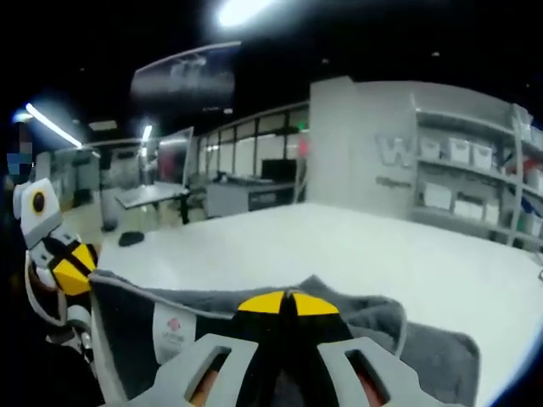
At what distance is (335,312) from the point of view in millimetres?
79

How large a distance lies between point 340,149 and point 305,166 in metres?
0.630

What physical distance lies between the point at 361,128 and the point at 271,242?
257.9 centimetres

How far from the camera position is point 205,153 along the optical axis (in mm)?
5307

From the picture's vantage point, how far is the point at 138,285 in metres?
0.247

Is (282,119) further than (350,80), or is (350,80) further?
(282,119)

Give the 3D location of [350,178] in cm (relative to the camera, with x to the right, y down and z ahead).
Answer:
(102.6, -49.8, 257.0)

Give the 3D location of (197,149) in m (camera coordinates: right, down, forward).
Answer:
(-2.906, -2.085, 5.334)

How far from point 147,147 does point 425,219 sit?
5.784m

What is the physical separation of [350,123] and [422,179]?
1.358m

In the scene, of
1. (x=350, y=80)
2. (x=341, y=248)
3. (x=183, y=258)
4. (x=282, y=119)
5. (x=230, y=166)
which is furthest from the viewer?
(x=230, y=166)

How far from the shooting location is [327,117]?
2.532 metres

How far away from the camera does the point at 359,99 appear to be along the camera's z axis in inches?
88.74

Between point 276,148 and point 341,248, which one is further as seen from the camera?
point 276,148

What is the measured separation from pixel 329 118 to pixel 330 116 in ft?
0.106

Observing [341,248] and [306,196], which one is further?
[306,196]

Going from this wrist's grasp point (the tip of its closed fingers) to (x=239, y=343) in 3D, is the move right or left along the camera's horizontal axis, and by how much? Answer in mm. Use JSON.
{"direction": "left", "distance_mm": 28}

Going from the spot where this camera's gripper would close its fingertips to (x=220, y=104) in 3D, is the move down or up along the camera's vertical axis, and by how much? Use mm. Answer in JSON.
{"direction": "up", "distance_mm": 450}

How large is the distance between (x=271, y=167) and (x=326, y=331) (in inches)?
139.91

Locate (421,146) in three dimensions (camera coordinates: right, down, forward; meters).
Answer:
(1.583, -0.747, 1.515)

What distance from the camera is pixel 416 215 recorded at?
5.881 ft

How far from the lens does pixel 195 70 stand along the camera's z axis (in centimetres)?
49.6

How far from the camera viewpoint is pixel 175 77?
0.494 m

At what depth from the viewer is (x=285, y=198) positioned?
2814 millimetres

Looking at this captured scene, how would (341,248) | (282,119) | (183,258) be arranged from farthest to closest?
(282,119)
(341,248)
(183,258)

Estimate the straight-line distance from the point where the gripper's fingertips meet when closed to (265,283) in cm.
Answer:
21.8

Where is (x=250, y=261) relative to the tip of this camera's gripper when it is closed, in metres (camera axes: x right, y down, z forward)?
(-0.087, 0.062, 0.276)
